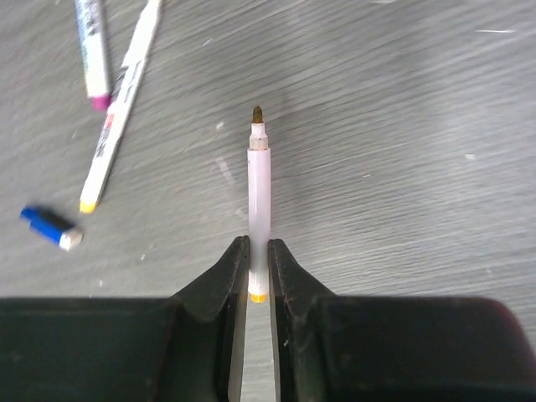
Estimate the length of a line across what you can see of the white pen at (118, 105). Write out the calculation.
Physical size ~ 1.0 cm
Edges: (111, 103), (130, 109)
Size in pixels = sqrt((130 - 111)**2 + (109 - 103)**2) = 20 px
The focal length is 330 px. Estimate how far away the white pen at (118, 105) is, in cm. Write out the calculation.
Depth = focal length * physical size / size in pixels = 330 * 1.0 / 20 = 16.5 cm
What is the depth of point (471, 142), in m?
0.153
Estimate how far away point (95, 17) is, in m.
0.165
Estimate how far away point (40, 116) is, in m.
0.199
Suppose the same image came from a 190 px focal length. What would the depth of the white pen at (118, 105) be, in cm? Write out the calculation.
Depth = focal length * physical size / size in pixels = 190 * 1.0 / 20 = 9.5 cm
